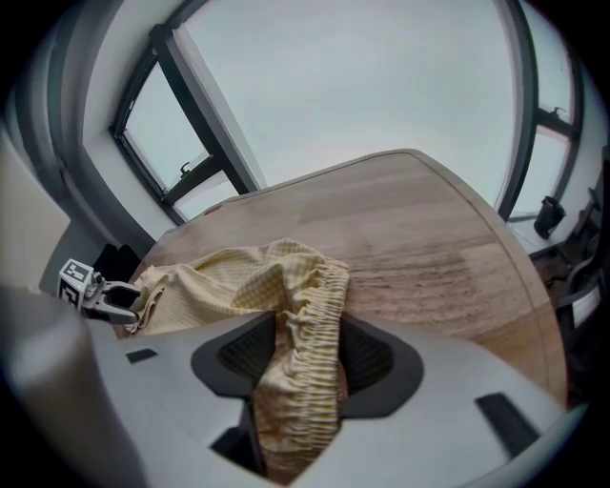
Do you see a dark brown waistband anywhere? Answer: No.
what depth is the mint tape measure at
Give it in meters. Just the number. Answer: No mint tape measure in view.
